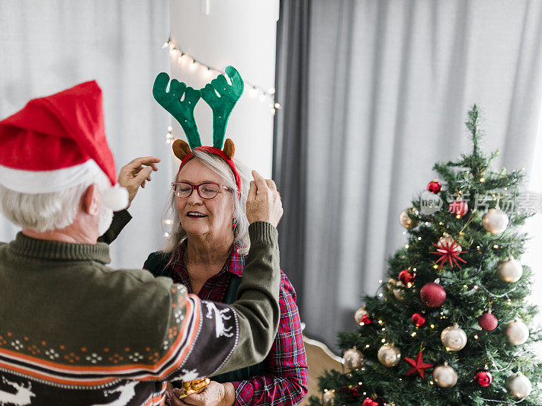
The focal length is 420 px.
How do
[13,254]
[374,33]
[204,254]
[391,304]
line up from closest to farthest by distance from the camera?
[13,254] → [204,254] → [391,304] → [374,33]

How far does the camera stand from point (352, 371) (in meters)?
1.77

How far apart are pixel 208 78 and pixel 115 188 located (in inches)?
59.4

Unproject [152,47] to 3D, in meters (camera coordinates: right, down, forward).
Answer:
(-0.82, -1.08, 2.93)

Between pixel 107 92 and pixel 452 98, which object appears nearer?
pixel 452 98

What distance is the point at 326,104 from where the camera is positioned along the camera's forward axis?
9.52 ft

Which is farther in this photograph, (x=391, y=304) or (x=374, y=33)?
(x=374, y=33)

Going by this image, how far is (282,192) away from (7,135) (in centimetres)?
261

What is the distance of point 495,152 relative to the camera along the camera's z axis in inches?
60.0

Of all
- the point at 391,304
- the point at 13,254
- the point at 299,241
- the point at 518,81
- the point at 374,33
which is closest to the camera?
the point at 13,254

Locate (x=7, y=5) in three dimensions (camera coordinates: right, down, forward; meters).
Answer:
(-1.53, -1.15, 2.49)

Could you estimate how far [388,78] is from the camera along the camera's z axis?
8.32 feet

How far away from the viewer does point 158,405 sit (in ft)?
2.87

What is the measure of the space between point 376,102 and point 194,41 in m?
1.15

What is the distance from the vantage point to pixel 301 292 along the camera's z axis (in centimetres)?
325

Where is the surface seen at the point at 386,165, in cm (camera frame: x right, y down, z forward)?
(73, -24, 262)

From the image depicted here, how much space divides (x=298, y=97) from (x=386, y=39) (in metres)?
0.80

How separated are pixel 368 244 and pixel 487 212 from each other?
132cm

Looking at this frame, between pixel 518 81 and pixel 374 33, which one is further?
pixel 374 33

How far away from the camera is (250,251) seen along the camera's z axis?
3.17 feet

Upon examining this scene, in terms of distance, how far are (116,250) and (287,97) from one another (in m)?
1.68

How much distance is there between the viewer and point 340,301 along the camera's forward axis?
2953 mm

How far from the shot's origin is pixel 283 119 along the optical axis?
3206mm
